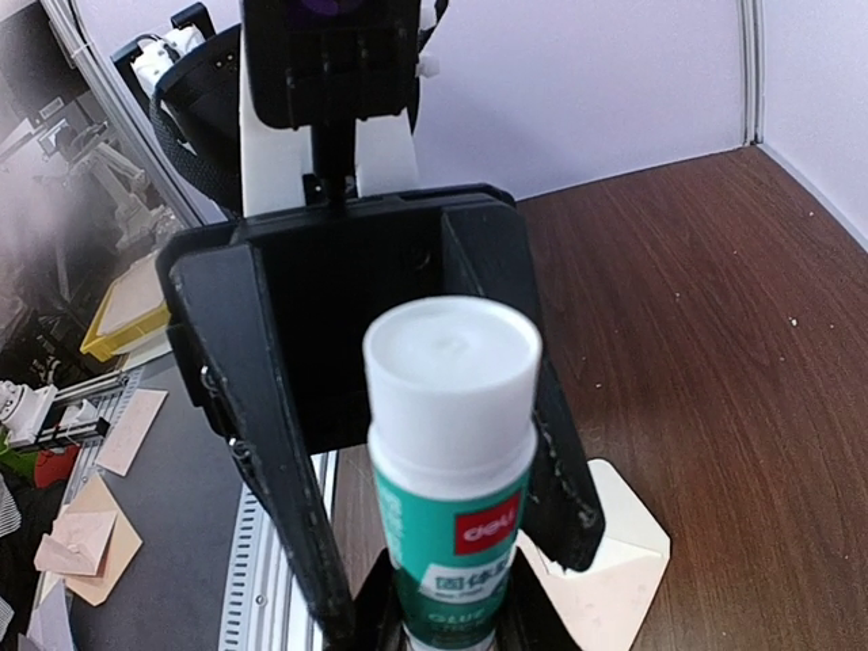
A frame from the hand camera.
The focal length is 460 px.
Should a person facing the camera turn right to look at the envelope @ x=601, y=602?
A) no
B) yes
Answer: A)
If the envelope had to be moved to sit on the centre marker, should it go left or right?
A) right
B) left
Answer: B)
